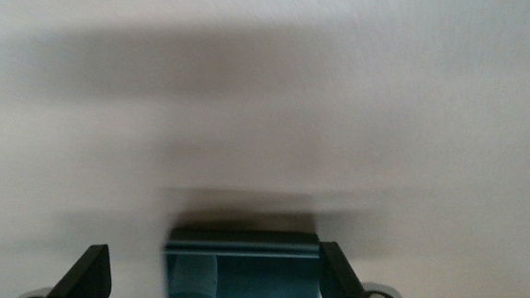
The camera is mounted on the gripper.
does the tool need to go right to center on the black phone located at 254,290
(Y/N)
Y
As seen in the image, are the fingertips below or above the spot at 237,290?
above
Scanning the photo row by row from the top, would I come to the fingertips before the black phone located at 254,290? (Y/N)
Y
